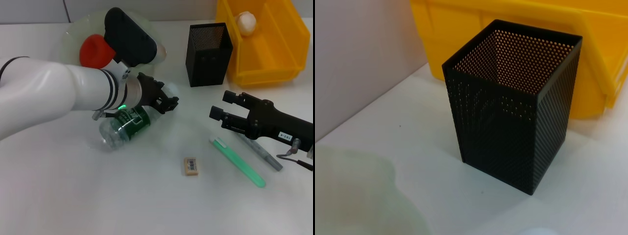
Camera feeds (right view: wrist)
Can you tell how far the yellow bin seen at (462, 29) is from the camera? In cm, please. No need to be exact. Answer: 30cm.
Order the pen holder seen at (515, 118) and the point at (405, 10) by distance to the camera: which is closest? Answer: The pen holder seen at (515, 118).
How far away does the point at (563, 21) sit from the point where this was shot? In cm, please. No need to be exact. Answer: 23cm.
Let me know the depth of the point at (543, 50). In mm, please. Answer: 243mm.
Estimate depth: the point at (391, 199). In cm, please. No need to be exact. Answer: 27cm.
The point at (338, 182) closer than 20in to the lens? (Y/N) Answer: Y.
